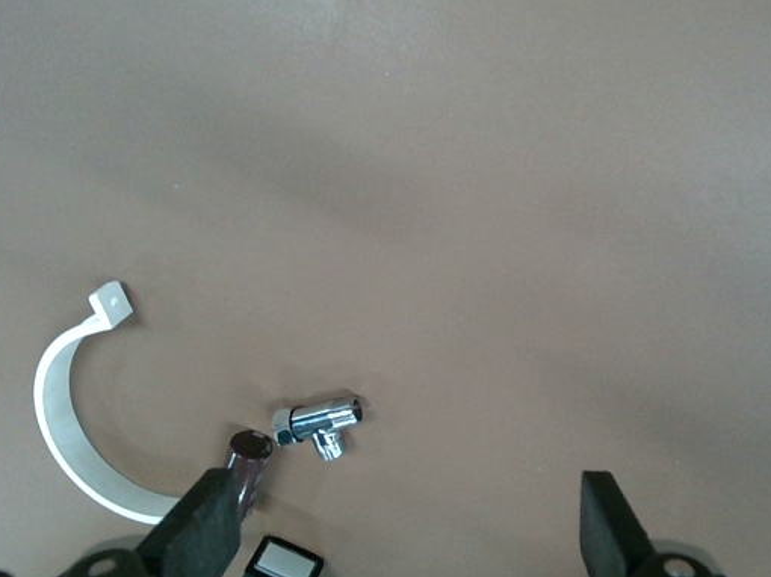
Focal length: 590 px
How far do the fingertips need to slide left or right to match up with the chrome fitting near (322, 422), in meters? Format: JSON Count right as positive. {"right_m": -0.071}
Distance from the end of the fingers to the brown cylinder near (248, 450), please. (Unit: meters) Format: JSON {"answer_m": 0.271}
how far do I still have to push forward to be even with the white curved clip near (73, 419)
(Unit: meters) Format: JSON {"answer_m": 0.266}
